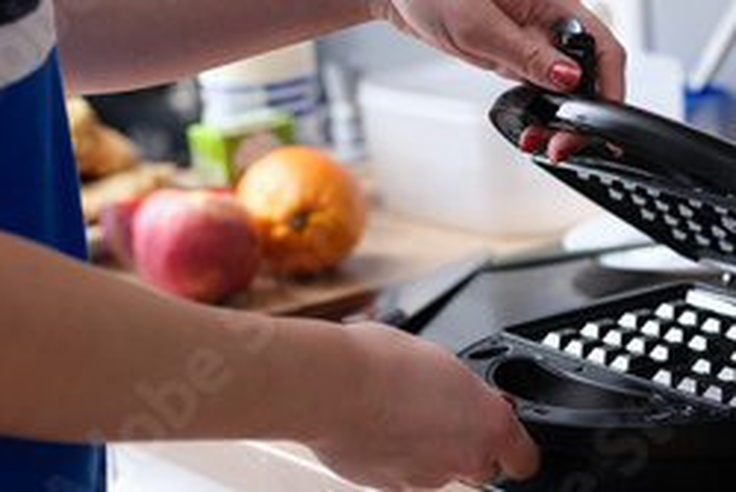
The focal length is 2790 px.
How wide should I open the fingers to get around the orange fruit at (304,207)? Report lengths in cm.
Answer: That'd be about 8.0cm.
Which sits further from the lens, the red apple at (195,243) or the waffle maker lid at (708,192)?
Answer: It would be the red apple.
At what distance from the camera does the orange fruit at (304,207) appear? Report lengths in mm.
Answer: It's about 1709mm away.
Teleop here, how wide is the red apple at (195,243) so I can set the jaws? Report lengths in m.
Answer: I'd say 0.078m.
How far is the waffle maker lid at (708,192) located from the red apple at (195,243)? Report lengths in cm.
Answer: It comes to 44.4cm.
